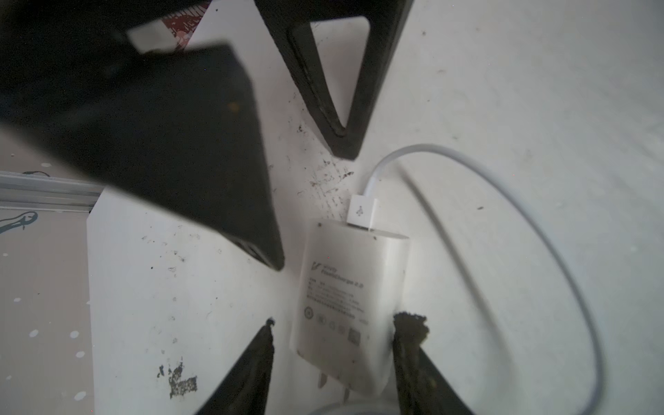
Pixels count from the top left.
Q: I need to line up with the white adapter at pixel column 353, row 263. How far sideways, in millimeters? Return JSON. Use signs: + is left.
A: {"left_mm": -11}
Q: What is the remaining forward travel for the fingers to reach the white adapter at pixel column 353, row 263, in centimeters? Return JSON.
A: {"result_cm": 1.5}
